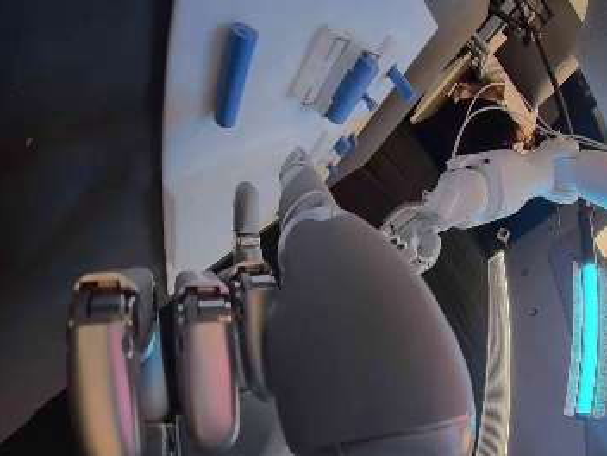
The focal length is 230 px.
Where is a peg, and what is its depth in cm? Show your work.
Position in the image: (235, 73)
Endpoints: (222, 127), (244, 24)
Apparent span = √((244 − 222)² + (127 − 24)²) = 105 px
True span ≈ 4.9 cm
Depth = focal length × true span / apparent span = 230 × 4.9 / 105 = 10.7 cm
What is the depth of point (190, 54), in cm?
9.0
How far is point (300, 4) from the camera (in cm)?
10.7
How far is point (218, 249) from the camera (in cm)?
33.2
